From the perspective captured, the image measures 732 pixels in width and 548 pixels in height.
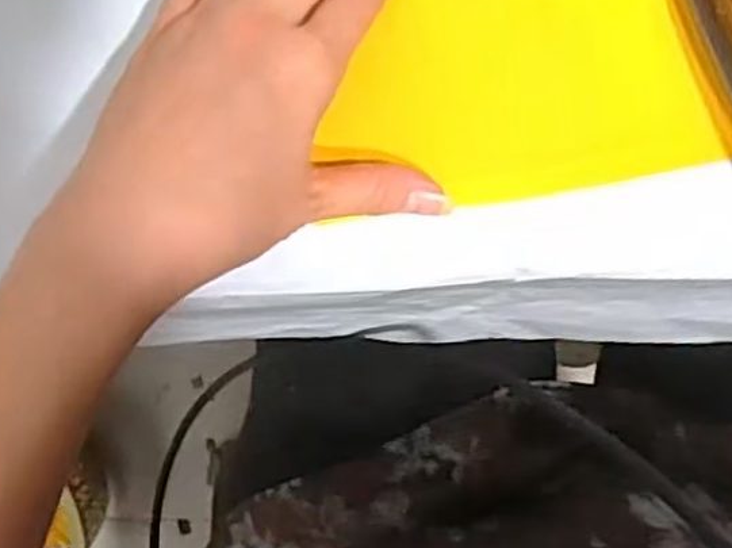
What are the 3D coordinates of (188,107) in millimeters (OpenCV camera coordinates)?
(-56, -52, 270)

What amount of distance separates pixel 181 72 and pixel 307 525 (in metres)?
0.259

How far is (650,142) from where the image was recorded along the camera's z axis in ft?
1.176

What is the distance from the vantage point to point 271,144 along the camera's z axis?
0.276 meters

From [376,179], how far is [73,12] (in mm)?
144

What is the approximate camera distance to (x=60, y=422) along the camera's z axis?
0.258m

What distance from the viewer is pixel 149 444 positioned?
3.392ft

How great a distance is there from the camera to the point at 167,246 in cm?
26.0

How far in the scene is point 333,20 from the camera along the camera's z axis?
11.63 inches

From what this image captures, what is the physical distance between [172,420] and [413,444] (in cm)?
66.5

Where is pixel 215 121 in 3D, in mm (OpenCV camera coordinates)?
(-48, -47, 269)

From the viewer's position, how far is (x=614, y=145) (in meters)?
0.360

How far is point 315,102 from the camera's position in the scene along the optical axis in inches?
11.27

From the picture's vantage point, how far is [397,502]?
43.7cm

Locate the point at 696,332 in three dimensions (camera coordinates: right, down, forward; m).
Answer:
(0.137, 0.026, 0.424)
